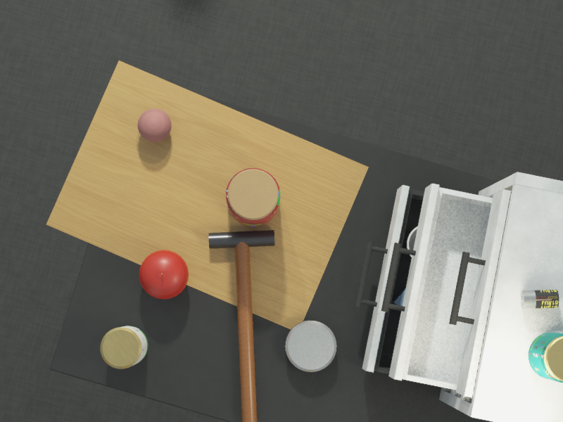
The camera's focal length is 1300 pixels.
Operator: How far from the camera would you say the can near (x=124, y=347) is?
Robot: 2.1 meters, roughly.
Operator: Work out how far the spot at pixel (x=257, y=154) is from the camera's viewpoint.
Robot: 2.2 meters from the camera.
Operator: Which one is closer to the lens, the hammer near (x=244, y=307) or the battery near (x=540, y=299), in this image?
Robot: The battery sits closer.
Operator: the depth at the spot at pixel (x=165, y=289)?
Robot: Roughly 2.1 meters.
